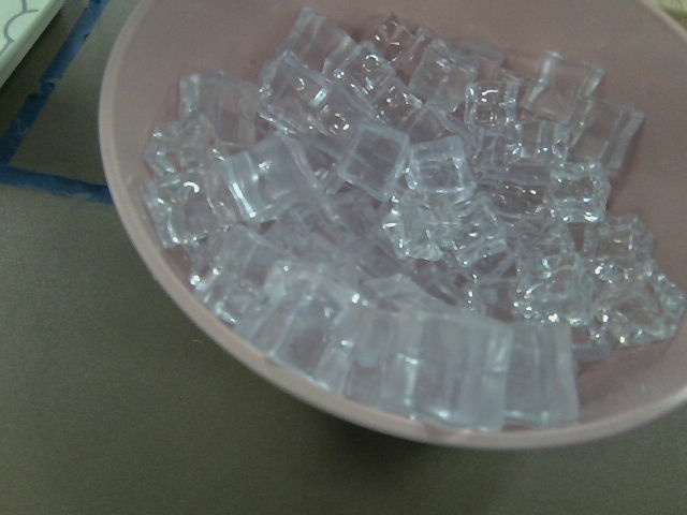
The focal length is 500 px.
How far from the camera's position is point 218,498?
0.18m

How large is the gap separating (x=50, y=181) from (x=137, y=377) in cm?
10.5

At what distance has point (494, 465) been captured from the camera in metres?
0.20

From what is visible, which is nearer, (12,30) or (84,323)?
(84,323)

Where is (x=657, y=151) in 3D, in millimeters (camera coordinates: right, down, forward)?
(122, -42, 193)

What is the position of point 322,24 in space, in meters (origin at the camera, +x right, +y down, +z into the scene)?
(-0.009, -0.103, 0.218)

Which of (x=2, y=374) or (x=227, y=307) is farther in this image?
(x=2, y=374)

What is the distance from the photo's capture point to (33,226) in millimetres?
220

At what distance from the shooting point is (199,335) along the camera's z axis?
0.21 metres

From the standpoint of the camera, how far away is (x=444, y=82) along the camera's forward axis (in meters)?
0.22

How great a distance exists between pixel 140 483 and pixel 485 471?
0.13 meters

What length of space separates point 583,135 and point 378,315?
0.441 feet

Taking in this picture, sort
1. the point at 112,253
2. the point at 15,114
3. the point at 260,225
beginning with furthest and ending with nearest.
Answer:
the point at 15,114 > the point at 112,253 > the point at 260,225

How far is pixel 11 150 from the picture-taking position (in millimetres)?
236

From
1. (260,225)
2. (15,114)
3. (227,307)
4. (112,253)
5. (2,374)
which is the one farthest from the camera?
(15,114)

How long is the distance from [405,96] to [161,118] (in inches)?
4.03

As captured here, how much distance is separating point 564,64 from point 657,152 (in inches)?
2.18

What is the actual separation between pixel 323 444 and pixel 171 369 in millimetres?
67

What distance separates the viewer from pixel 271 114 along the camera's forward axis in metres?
0.20

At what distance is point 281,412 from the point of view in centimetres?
19.6

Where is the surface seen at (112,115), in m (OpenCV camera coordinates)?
(-0.065, -0.041, 0.141)

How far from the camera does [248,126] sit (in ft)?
0.64

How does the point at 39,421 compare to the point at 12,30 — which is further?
the point at 12,30
